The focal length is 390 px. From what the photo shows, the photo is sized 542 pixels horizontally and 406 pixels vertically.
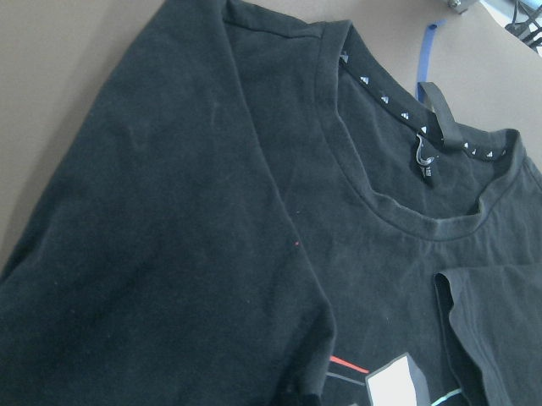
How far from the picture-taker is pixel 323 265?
0.234 meters

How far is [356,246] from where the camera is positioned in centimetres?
24.7

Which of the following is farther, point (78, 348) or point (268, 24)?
point (268, 24)

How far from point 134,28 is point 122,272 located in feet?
0.414

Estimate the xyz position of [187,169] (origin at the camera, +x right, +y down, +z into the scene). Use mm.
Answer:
(-42, -18, 200)

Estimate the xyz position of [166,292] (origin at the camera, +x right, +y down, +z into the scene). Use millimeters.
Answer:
(-50, 42, 188)

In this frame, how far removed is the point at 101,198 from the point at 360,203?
153 millimetres

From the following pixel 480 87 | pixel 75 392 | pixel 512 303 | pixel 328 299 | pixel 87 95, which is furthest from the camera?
pixel 480 87

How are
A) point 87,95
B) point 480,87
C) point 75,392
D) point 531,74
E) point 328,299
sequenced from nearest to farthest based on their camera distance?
point 75,392 → point 87,95 → point 328,299 → point 480,87 → point 531,74

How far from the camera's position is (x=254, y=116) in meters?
0.230

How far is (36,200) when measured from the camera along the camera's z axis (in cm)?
17.3

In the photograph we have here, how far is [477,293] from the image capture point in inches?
11.28

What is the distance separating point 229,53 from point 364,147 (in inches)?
4.22

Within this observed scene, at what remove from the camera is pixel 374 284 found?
24.9 cm

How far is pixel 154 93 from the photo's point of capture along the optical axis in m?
0.195

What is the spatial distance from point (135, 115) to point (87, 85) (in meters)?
0.027

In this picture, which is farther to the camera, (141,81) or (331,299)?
(331,299)

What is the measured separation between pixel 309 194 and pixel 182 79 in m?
0.096

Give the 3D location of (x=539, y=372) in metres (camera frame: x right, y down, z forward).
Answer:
(0.208, 0.130, 0.304)

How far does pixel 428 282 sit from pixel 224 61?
0.194 meters

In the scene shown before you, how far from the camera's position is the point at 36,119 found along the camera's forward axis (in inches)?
6.96

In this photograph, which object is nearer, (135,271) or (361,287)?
(135,271)

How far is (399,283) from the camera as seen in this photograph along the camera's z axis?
25.8 cm
